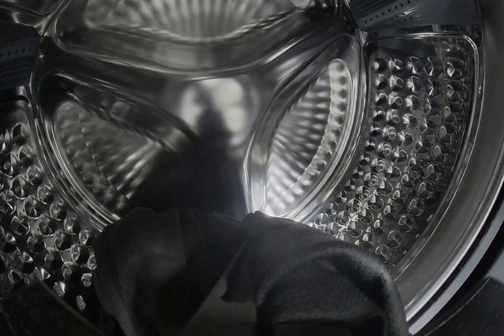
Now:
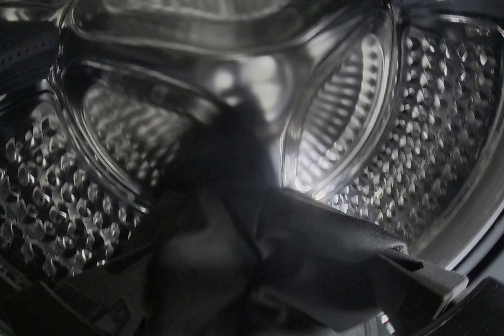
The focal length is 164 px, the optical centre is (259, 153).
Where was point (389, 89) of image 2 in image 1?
[359, 112]
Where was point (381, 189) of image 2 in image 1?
[355, 213]
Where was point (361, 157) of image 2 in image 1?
[334, 182]
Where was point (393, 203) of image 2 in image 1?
[369, 227]
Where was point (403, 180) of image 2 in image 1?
[377, 202]
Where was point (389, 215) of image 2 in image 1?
[366, 240]
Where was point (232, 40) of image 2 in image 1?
[199, 63]
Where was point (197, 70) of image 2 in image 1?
[165, 91]
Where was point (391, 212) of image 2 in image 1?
[368, 236]
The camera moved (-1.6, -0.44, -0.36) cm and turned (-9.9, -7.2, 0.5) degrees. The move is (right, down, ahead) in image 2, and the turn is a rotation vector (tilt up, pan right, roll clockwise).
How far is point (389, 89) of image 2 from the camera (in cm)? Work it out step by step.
Match in image 1: (359, 112)
Lens distortion: too large to triangulate
Estimated depth ~ 23.1 cm
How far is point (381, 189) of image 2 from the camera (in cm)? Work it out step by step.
Match in image 1: (355, 213)
Lens distortion: too large to triangulate
Estimated depth ~ 24.3 cm
